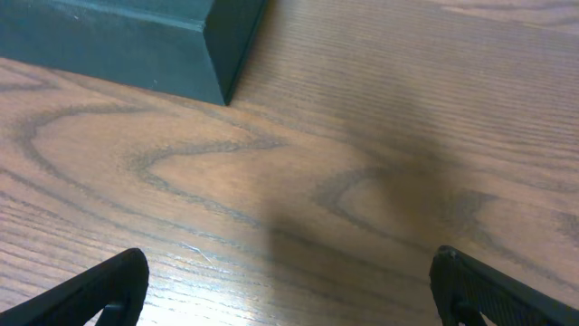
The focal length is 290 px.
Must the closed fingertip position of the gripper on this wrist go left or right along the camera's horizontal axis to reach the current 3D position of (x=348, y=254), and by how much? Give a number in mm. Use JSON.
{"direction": "right", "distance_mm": 42}

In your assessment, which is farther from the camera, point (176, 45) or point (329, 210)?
point (329, 210)

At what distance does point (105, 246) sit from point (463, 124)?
0.920 feet

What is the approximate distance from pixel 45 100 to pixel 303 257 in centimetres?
23.8

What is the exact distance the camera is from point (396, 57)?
0.850 feet

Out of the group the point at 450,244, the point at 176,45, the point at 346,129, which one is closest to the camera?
the point at 176,45

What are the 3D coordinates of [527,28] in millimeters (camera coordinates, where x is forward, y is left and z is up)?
(275, -228, 126)

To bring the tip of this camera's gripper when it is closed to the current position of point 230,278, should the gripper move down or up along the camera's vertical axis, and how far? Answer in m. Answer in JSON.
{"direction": "down", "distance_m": 0.041}

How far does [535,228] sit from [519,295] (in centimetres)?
18.9

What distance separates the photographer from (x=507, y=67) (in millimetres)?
258

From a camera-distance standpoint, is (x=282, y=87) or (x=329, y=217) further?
(x=282, y=87)

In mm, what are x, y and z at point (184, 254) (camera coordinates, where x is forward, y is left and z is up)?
(193, 68, -62)

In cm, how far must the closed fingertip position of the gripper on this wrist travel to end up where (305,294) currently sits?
10.5

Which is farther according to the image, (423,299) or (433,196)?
(433,196)

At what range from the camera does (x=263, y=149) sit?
0.223 m

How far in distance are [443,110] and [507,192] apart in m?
0.077

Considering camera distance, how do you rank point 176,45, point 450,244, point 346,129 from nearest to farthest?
1. point 176,45
2. point 450,244
3. point 346,129

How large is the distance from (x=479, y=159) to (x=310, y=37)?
17.3cm

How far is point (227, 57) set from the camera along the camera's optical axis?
211mm

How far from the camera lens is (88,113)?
0.230 m

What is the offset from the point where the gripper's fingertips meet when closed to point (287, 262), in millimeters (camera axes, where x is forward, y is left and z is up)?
(99, 0, -32)

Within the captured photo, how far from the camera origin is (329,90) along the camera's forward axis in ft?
0.801

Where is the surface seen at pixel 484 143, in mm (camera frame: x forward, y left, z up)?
(230, -156, 14)

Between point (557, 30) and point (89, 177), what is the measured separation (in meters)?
0.426

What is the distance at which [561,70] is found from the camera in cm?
25.8

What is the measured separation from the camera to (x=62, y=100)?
0.234 m

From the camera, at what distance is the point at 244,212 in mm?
205
